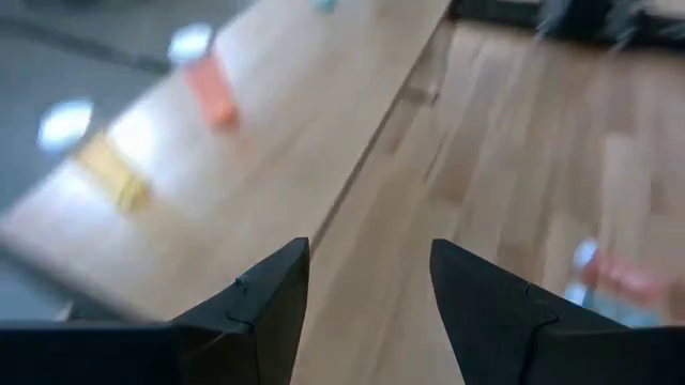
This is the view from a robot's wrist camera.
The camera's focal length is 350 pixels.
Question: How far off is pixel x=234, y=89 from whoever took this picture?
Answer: 28.0 cm

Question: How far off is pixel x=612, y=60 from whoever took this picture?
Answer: 49.3 cm

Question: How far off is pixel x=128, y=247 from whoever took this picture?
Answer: 20.0 cm

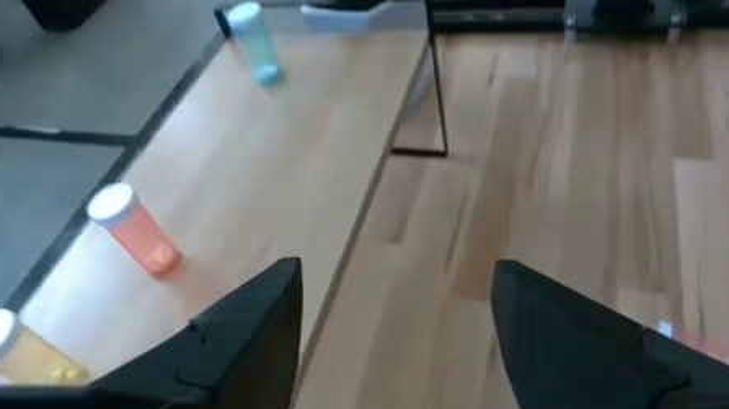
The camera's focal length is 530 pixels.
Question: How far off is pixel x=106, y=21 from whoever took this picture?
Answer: 298.1 cm

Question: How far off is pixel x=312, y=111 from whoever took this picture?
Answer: 39.2 cm

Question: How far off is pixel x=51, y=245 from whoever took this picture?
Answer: 186.3 cm

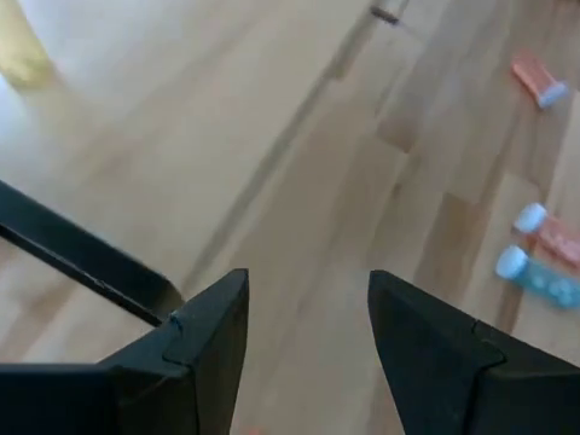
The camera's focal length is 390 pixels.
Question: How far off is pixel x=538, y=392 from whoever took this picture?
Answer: 4.9 cm

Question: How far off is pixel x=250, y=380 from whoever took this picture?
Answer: 27.4 cm

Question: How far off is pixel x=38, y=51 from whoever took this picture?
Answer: 18.3 cm

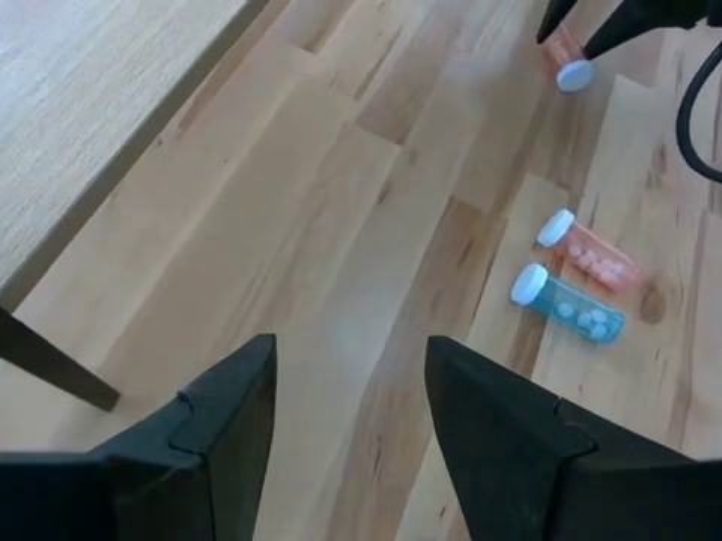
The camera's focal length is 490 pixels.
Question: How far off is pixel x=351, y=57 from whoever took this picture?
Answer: 37.2 cm

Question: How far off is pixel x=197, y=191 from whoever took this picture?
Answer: 29.9 cm

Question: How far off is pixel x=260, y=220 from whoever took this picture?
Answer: 30.1 cm

